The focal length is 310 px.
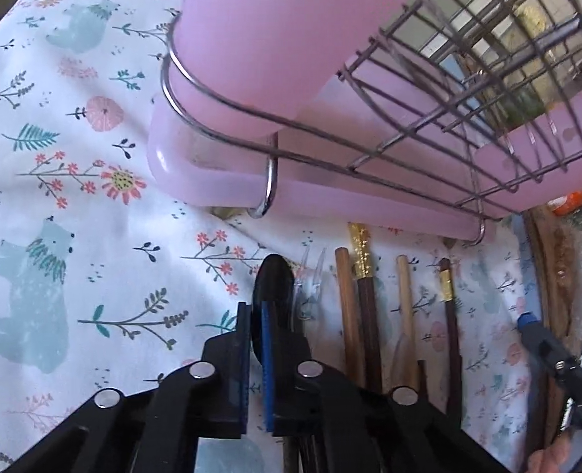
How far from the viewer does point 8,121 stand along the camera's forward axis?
0.310ft

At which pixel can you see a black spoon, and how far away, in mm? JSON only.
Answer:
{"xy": [274, 284], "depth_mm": 125}

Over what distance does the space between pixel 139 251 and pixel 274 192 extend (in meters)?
0.062

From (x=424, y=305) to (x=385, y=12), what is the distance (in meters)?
0.178

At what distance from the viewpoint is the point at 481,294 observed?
236 millimetres

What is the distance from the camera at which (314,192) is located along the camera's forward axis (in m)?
0.133

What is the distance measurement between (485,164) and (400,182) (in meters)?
0.098

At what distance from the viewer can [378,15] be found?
0.064 metres

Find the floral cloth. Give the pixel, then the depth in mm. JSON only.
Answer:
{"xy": [30, 201], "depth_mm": 97}

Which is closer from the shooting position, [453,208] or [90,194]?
[90,194]

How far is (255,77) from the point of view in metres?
0.082

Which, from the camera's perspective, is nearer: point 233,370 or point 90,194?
point 233,370

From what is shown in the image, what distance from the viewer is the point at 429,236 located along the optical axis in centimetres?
21.7

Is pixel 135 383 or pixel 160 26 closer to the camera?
pixel 135 383

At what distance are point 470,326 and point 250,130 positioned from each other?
0.738ft

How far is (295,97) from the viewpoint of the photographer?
0.097m

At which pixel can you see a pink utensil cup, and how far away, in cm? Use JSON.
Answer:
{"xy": [254, 27], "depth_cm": 6.5}

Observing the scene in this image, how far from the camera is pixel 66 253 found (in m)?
0.102

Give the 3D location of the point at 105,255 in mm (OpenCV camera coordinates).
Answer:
(-76, 8, 111)

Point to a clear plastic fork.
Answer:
(309, 286)

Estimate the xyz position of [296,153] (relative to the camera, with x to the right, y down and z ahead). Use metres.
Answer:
(0.003, -0.036, 0.131)
